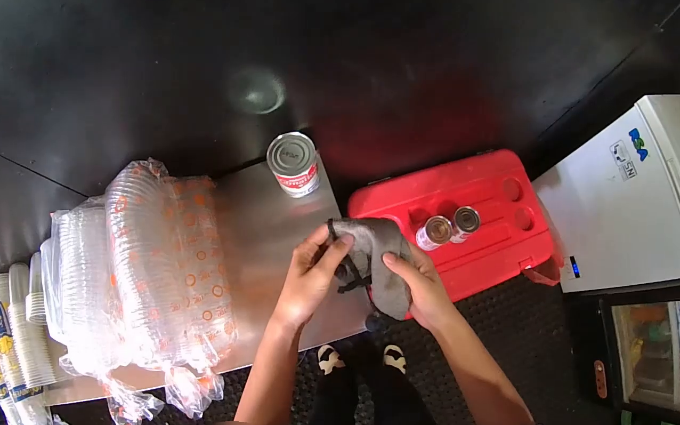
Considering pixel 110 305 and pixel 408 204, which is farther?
pixel 408 204

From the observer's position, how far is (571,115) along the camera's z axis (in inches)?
32.93

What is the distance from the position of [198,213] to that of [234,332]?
0.198 m

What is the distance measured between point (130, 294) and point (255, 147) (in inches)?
13.12

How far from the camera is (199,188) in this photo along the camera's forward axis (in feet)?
1.677

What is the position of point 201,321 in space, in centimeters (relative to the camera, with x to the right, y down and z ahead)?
(-20.6, 15.6, 43.3)

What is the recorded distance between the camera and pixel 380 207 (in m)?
0.917

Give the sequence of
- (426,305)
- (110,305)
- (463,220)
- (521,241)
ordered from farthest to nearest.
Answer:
(521,241) > (463,220) > (110,305) > (426,305)

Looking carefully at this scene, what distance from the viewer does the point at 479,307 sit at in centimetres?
126.1

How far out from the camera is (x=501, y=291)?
127.4 cm

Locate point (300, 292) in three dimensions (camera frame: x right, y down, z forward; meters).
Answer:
(-0.041, 0.081, 0.327)

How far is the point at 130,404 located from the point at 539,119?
1.223 meters

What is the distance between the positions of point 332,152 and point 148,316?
1.694ft

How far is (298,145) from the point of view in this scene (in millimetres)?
489

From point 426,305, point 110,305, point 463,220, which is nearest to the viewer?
point 426,305

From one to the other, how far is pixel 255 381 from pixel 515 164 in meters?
1.024

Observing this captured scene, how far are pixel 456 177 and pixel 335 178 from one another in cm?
38.6

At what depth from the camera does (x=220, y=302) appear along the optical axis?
47.0cm

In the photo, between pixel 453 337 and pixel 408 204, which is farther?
pixel 408 204

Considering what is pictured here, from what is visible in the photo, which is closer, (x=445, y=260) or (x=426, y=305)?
(x=426, y=305)

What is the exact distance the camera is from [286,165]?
488 mm

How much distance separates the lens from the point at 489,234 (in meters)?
0.919

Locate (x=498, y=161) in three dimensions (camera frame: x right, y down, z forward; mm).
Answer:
(521, -183, 986)
